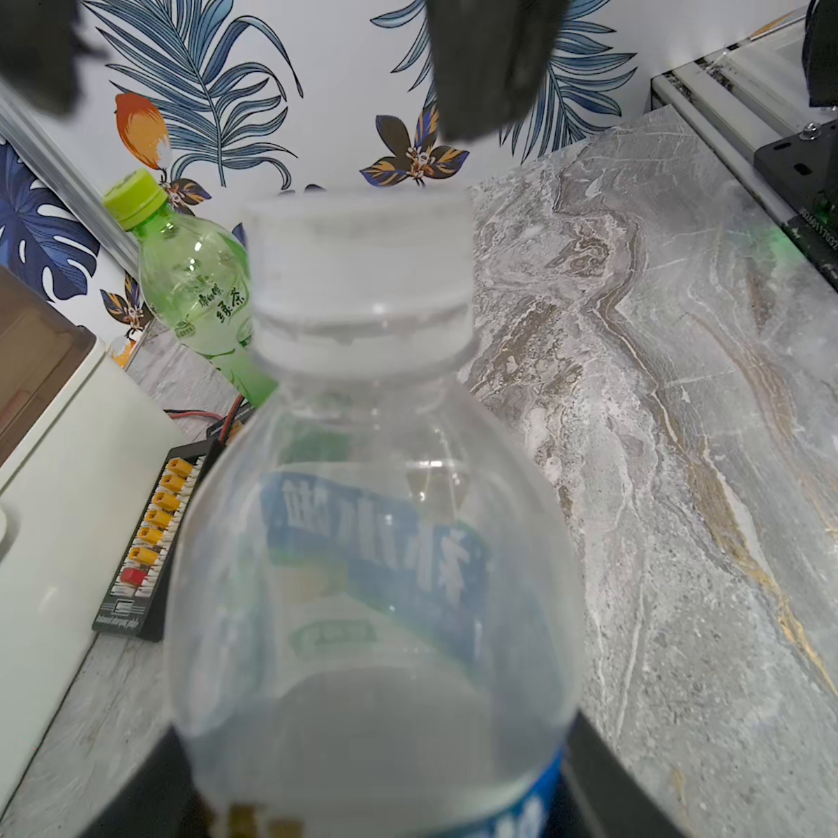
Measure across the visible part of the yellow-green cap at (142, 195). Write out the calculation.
True span ≈ 2.9 cm
Edges: (113, 217), (158, 183)
Span in pixels = sqrt((158 - 113)^2 + (217 - 183)^2) = 56 px
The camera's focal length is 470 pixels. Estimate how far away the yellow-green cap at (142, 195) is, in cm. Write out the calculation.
Distance = focal length * true span / span in pixels = 470 * 2.9 / 56 = 24.3 cm
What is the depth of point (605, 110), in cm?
55.1
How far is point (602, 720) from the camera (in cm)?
20.7
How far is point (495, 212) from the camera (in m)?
0.495
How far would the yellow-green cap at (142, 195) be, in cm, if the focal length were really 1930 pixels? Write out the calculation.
Distance = focal length * true span / span in pixels = 1930 * 2.9 / 56 = 99.9 cm
